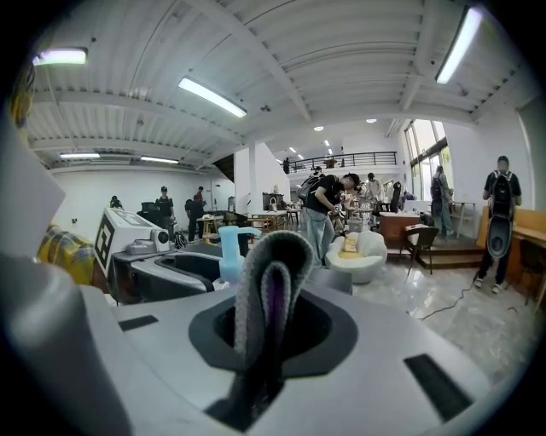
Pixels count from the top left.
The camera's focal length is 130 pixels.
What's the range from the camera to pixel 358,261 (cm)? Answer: Roughly 130.8 centimeters from the viewpoint.
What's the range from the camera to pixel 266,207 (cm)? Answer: Roughly 365.4 centimeters from the viewpoint.
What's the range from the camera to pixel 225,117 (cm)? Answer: Roughly 226.4 centimeters from the viewpoint.
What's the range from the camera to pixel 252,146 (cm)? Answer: Roughly 313.6 centimeters from the viewpoint.
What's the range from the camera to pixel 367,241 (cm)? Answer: Roughly 155.6 centimeters from the viewpoint.
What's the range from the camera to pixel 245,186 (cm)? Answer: Roughly 409.6 centimeters from the viewpoint.
